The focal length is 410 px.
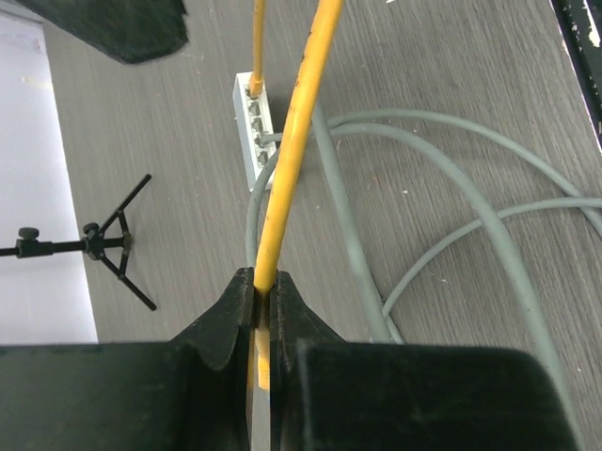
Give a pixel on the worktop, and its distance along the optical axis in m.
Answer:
(451, 76), 0.319 m

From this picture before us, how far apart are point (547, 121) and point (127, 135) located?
513 millimetres

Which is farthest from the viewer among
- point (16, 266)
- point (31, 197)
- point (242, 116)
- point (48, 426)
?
point (31, 197)

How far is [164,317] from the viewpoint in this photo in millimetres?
545

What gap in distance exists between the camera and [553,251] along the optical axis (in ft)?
0.946

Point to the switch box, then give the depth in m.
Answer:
[245, 132], 0.411 m

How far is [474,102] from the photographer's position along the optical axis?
0.312 metres

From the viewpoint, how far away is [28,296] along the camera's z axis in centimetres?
62.0

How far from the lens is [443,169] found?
0.322 metres

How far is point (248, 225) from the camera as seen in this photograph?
409mm

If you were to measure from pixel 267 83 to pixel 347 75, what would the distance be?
0.093m

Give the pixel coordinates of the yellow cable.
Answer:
(295, 123)

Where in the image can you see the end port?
[254,91]

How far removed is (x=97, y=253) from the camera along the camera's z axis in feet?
1.724

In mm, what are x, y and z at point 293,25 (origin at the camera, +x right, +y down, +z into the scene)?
(-9, -196, 399)

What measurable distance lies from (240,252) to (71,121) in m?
0.452

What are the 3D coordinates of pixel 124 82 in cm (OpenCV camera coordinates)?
(-25.8, -21.0, 57.2)

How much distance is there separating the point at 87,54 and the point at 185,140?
29.7cm

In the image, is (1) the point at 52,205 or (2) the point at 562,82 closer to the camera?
(2) the point at 562,82

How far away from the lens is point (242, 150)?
0.447 meters

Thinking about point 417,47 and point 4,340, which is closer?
point 417,47
